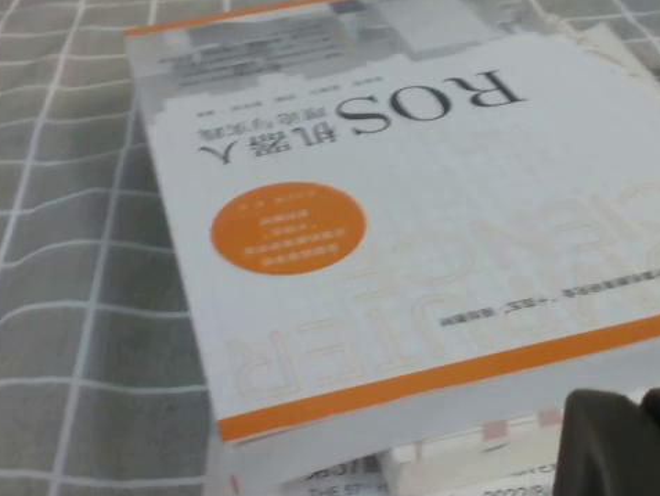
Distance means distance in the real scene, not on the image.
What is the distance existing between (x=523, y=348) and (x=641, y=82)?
0.157 meters

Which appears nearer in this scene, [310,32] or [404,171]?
[404,171]

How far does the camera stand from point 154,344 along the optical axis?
1.010 feet

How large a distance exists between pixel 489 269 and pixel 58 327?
0.527 ft

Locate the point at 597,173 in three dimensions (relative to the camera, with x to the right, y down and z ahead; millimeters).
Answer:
(90, -25, 288)

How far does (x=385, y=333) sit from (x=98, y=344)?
0.123 meters

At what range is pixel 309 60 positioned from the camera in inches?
14.46

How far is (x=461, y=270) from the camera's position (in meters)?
0.254

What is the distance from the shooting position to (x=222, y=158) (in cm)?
31.1

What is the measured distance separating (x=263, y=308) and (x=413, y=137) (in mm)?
101

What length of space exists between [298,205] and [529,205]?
0.076 metres

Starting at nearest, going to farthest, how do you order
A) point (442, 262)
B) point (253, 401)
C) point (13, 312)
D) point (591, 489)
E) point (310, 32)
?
point (591, 489) < point (253, 401) < point (442, 262) < point (13, 312) < point (310, 32)

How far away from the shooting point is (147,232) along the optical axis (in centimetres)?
35.7

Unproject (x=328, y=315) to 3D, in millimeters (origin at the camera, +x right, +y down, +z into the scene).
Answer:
(0, 20, 243)

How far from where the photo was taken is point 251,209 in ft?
0.934

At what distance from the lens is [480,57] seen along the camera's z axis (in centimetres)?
35.9

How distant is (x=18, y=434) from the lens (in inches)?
10.70

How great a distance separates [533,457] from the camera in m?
0.245

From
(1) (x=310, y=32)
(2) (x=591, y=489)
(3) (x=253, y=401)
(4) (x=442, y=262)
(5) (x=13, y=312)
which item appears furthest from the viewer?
(1) (x=310, y=32)

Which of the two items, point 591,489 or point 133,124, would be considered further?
point 133,124

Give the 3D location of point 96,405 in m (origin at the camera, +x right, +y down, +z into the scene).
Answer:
(-0.080, 0.054, 0.284)

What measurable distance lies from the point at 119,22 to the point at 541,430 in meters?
0.403

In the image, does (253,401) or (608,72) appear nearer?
(253,401)
